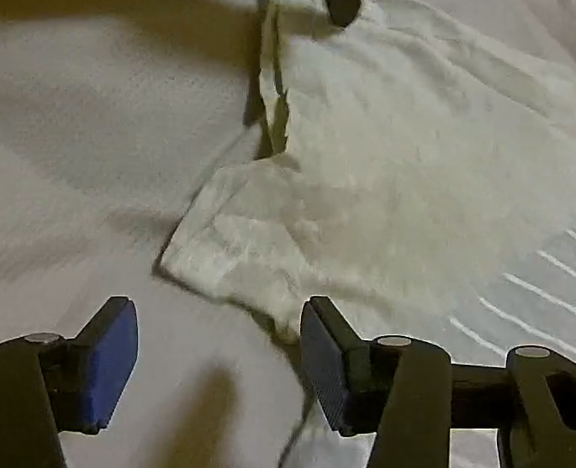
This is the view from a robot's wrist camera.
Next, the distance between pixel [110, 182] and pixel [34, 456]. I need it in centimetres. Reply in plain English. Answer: Measured point to point, pixel [110, 182] and pixel [34, 456] are 13.7 cm apart.
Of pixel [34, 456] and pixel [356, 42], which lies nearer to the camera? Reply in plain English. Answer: Measured from the camera, the closer of pixel [34, 456] and pixel [356, 42] is pixel [34, 456].
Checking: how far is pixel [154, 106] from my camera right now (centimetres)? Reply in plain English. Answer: The picture puts pixel [154, 106] at a depth of 20.5 cm.
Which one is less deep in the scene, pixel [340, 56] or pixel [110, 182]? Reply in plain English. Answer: Between pixel [340, 56] and pixel [110, 182], the one that comes first in depth is pixel [110, 182].
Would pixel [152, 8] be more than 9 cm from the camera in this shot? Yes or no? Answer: yes
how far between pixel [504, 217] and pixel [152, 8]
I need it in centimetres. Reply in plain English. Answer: The real-world distance between pixel [504, 217] and pixel [152, 8] is approximately 16.3 cm.
